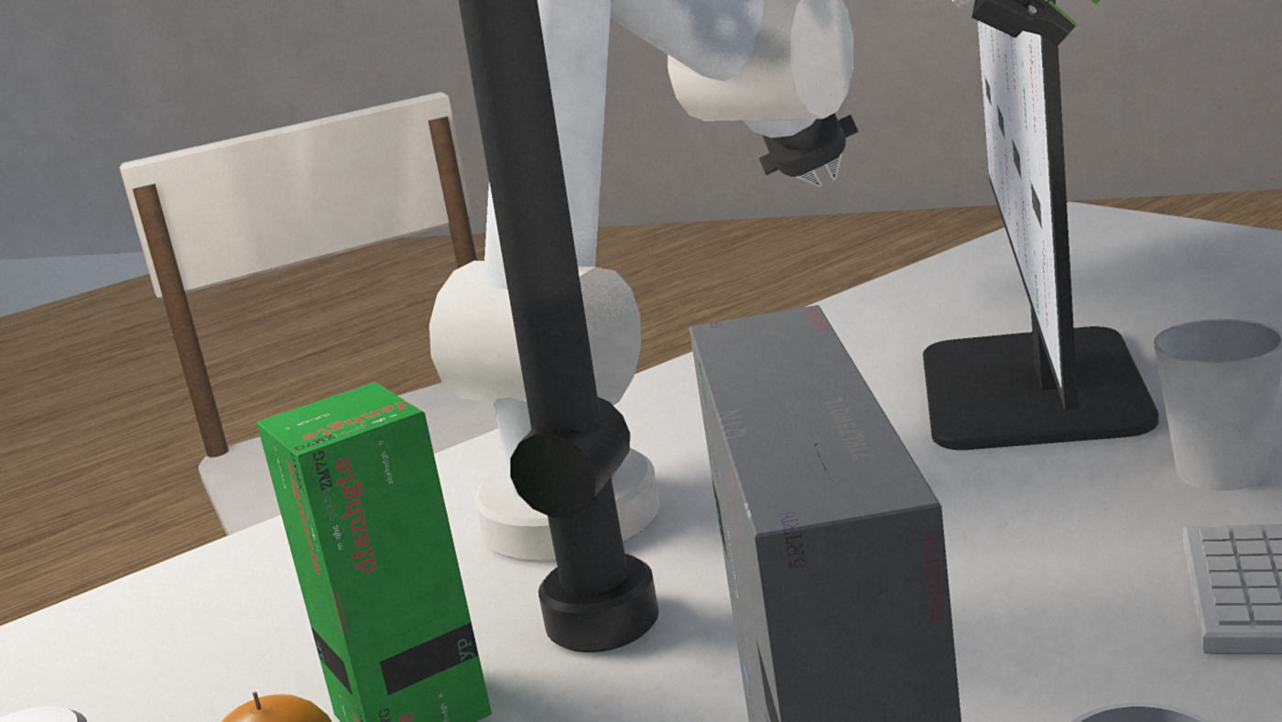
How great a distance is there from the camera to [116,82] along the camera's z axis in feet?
16.22

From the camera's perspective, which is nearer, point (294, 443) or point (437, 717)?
point (294, 443)

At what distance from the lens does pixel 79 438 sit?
11.236 feet

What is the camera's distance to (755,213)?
4.32 m

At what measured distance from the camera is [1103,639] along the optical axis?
33.27 inches

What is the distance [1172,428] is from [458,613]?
0.51m

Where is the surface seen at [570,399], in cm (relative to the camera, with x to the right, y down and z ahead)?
(-4.3, 2.3, 87.2)

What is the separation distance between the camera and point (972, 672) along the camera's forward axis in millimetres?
834

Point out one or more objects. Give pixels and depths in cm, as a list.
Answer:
- monitor [1008,368]: 122.0 cm
- box [375,558]: 80.6 cm

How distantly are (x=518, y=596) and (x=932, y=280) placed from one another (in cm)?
67.3

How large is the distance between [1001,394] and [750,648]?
27.14 inches

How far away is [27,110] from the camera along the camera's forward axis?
201.64 inches

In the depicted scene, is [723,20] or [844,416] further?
[723,20]

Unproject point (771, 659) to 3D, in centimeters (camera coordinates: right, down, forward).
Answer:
(3.8, 8.8, 42.8)

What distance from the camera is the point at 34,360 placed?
13.451ft

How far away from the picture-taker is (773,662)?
42.6 cm

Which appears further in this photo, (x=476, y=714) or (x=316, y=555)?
(x=476, y=714)

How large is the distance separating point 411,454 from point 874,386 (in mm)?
561
